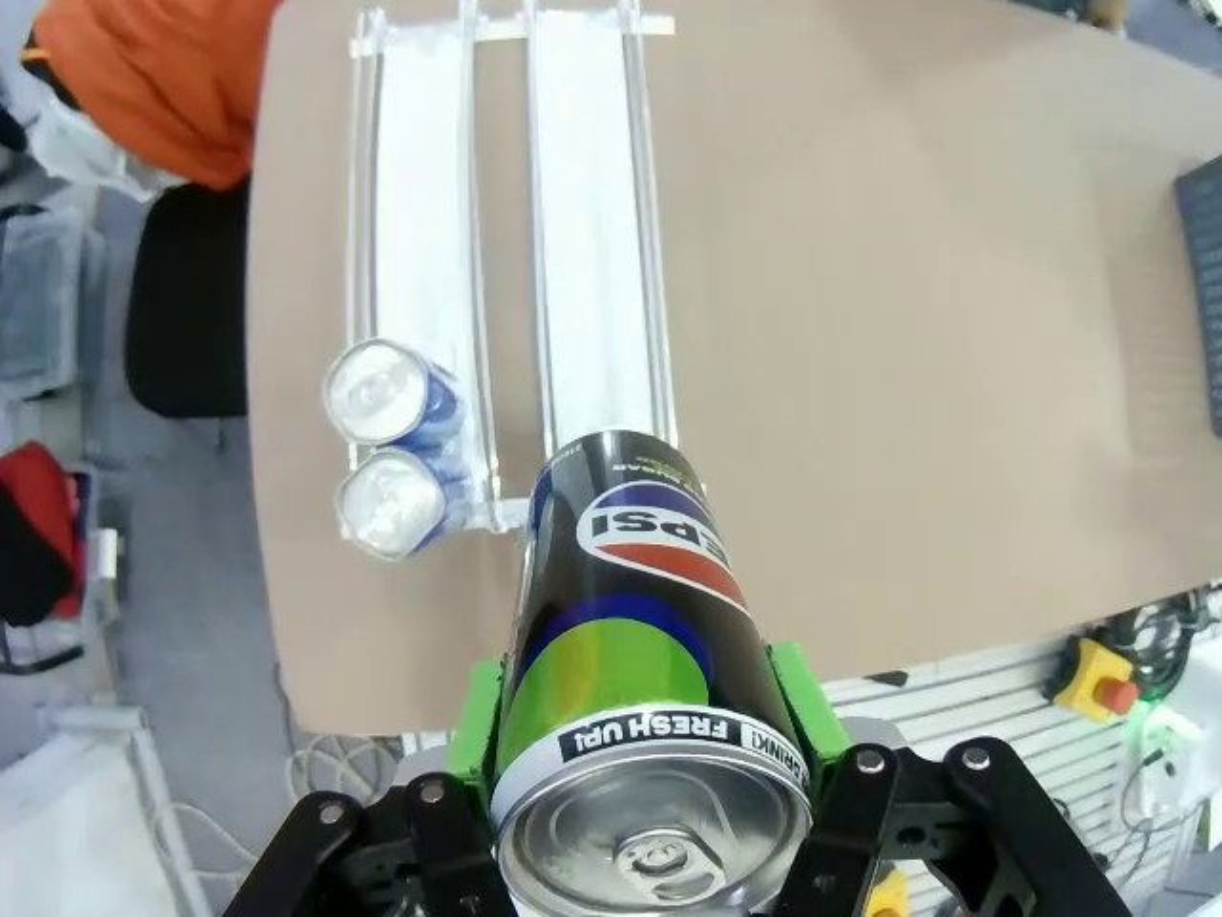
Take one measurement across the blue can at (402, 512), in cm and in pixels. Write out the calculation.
True size ≈ 5.2 cm
Endpoints: (402, 449), (402, 558)
Size in pixels = 558 − 449 = 109 px
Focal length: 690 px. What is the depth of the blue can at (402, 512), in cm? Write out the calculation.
Depth = focal length × true size / size in pixels = 690 × 5.2 / 109 = 32.9 cm
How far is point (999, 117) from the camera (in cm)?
48.1
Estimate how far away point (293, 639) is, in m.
0.452
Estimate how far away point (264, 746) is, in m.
1.313
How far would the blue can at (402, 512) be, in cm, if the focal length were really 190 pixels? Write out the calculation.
Depth = focal length × true size / size in pixels = 190 × 5.2 / 109 = 9.1 cm
